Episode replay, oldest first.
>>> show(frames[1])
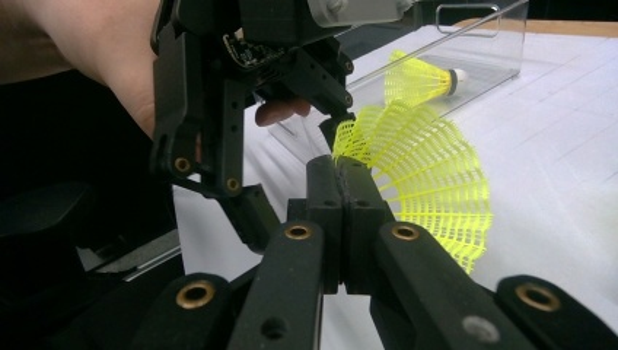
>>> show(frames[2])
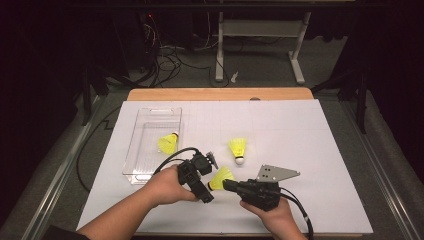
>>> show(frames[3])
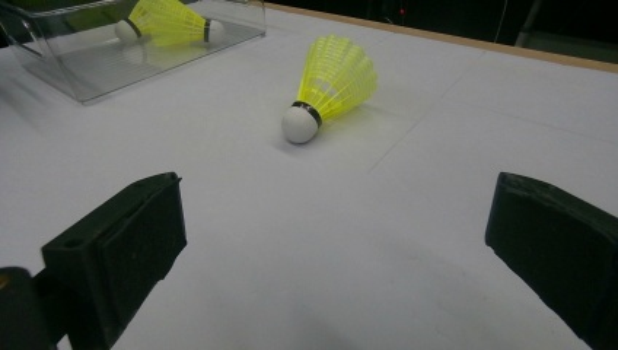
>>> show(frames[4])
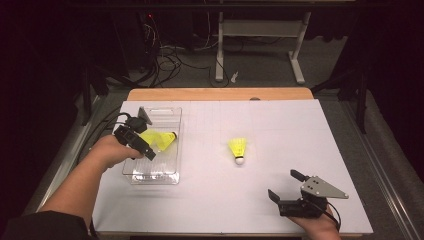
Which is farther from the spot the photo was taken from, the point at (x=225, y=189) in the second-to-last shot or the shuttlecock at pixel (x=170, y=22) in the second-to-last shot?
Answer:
the shuttlecock at pixel (x=170, y=22) in the second-to-last shot
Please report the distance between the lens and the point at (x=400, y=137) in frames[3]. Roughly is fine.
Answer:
9 inches
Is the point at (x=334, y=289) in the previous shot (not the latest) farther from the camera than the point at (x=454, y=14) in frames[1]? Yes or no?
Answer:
no
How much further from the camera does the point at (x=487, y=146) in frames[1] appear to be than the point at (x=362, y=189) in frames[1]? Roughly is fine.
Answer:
7 inches
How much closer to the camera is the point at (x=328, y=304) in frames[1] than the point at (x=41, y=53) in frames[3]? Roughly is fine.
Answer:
3 inches
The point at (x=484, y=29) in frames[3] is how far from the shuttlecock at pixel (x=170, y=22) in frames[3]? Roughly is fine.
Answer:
60 inches
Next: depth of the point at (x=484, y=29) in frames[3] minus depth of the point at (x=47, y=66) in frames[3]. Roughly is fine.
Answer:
45 inches
